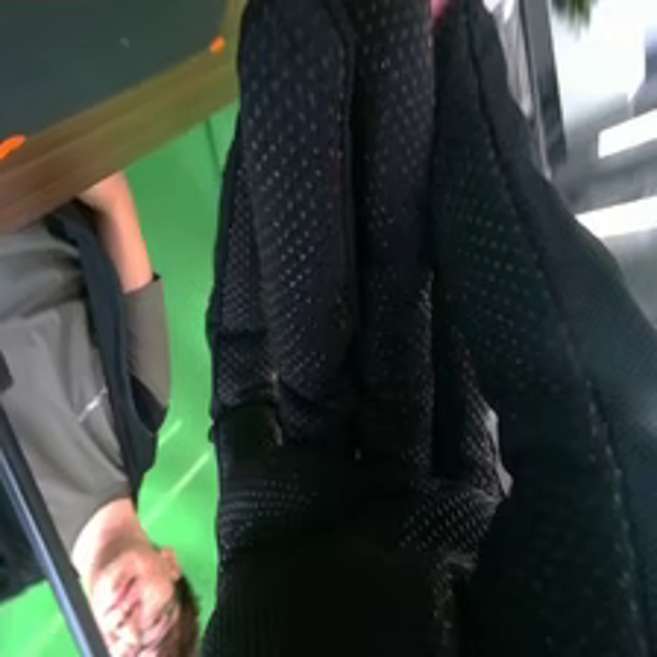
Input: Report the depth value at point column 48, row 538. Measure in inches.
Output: 14.6 inches.
